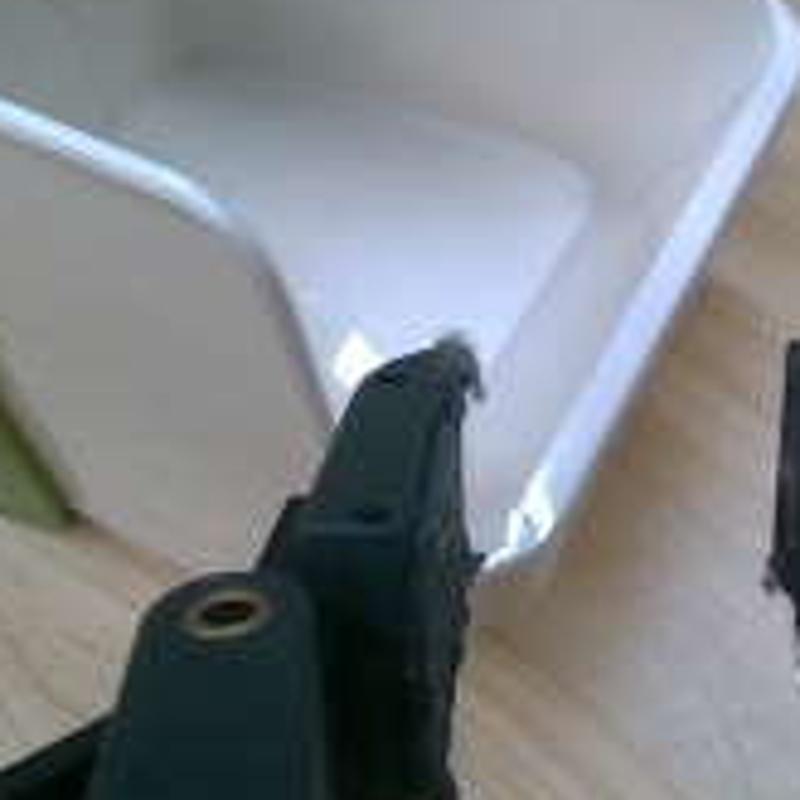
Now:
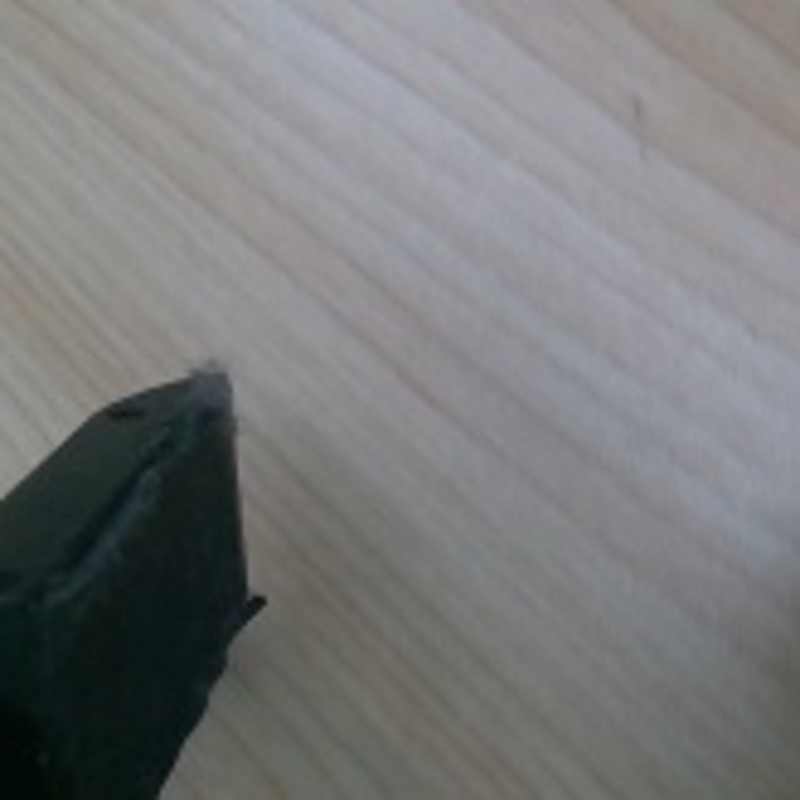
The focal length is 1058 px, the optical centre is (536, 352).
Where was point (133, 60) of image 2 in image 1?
out of view
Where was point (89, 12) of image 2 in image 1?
out of view
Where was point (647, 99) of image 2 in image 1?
out of view
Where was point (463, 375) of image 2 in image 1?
out of view
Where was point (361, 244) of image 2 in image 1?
out of view
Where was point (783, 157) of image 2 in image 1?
out of view
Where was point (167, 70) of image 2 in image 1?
out of view
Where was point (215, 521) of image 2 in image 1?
on the gripper
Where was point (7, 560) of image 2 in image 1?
on the gripper
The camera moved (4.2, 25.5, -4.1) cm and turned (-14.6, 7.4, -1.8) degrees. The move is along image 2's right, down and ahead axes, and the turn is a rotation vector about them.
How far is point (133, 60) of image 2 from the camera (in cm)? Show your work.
In image 1: out of view, so can't triangulate
Estimated depth ≈ 13.4 cm
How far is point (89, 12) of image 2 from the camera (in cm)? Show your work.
In image 1: out of view, so can't triangulate
Estimated depth ≈ 13.6 cm
